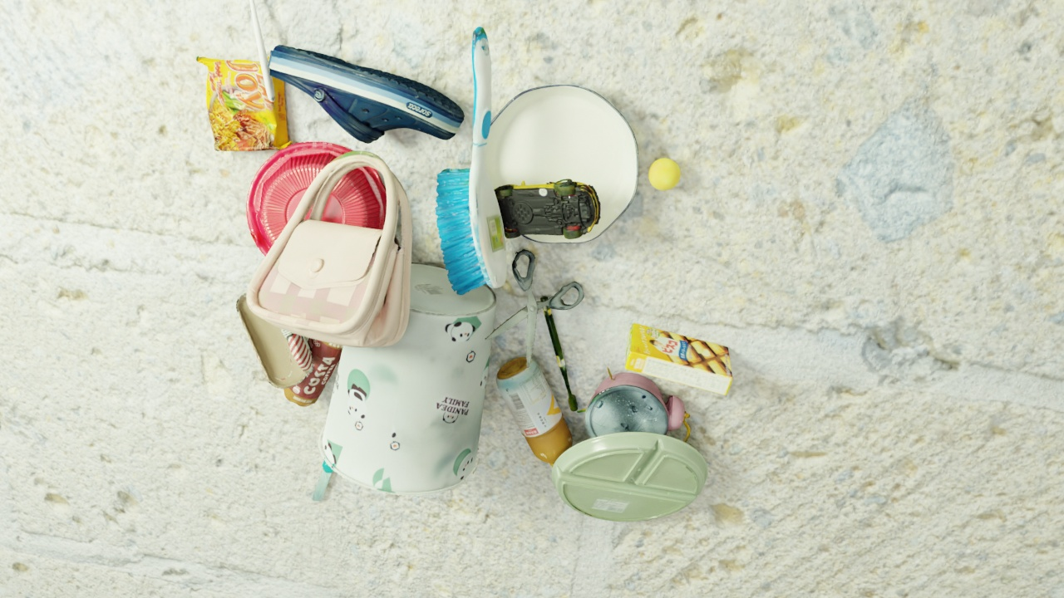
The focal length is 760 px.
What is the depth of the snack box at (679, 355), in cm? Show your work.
Edge pixels: (627, 346), (732, 373)
True size across the line of sight ≈ 14.7 cm
Size in the image = √((732 - 627)² + (373 - 346)²) = 108 px
Distance = focal length · true size / size in the image = 760 · 14.7 / 108 = 103.4 cm
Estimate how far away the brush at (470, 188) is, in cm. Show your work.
Edge pixels: (477, 28), (497, 286)
True size across the line of sight ≈ 31.7 cm
Size in the image = √((497 - 477)² + (286 - 28)²) = 259 px
Distance = focal length · true size / size in the image = 760 · 31.7 / 259 = 93.0 cm
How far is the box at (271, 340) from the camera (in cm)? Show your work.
Edge pixels: (243, 295), (285, 388)
True size across the line of sight ≈ 14.8 cm
Size in the image = √((285 - 243)² + (388 - 295)²) = 102 px
Distance = focal length · true size / size in the image = 760 · 14.8 / 102 = 110.3 cm
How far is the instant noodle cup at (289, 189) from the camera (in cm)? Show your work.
Edge pixels: (247, 198), (385, 198)
True size across the line of sight ≈ 18.3 cm
Size in the image = 385 - 247 = 138 px
Distance = focal length · true size / size in the image = 760 · 18.3 / 138 = 100.8 cm
